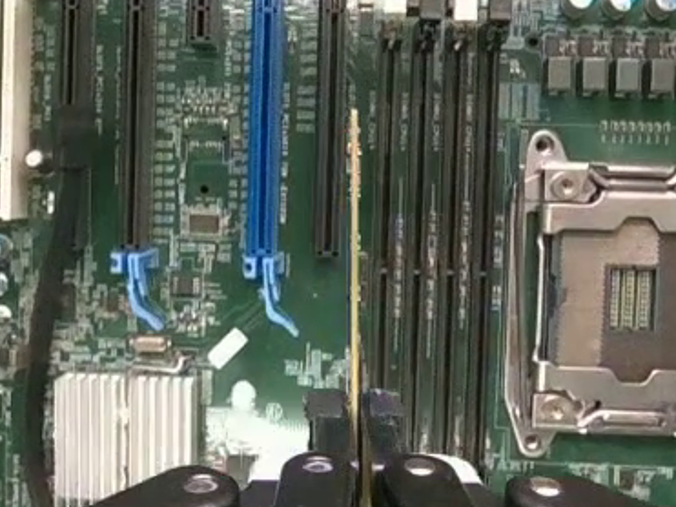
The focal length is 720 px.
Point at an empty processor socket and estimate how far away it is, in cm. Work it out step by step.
Location: (631, 292)
Edges: (627, 434), (635, 162)
Apparent span = sqrt((635 - 627)**2 + (434 - 162)**2) = 272 px
Real span ~ 8.4 cm
Distance from the camera = focal length * real span / apparent span = 720 * 8.4 / 272 = 22.2 cm
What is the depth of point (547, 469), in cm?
22.9
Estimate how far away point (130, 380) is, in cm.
22.7
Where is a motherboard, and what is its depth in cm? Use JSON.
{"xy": [210, 168], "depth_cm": 23.2}
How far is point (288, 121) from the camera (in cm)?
23.0
